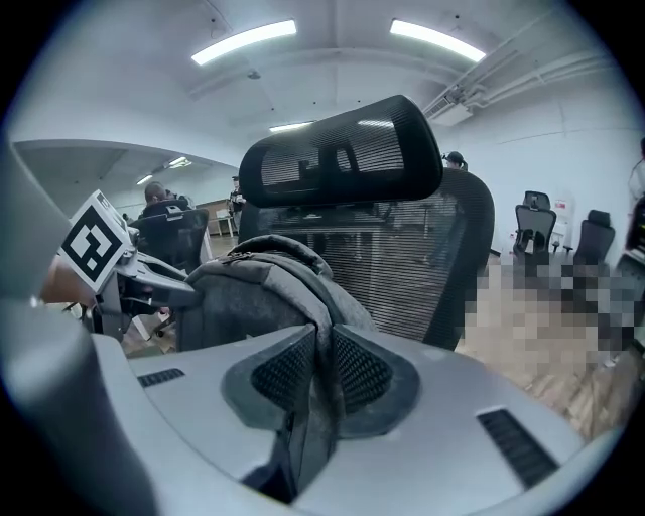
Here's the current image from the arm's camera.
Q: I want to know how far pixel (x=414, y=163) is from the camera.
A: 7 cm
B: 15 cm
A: B
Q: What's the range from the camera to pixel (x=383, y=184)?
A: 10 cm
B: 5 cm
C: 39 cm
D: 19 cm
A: D
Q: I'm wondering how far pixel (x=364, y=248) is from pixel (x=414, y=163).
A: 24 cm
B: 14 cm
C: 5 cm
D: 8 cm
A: B
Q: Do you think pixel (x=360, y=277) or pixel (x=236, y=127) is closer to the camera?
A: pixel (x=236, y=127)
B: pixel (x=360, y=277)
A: B
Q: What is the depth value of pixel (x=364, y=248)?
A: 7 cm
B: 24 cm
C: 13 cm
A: B
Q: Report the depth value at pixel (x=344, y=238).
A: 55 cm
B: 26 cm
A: B
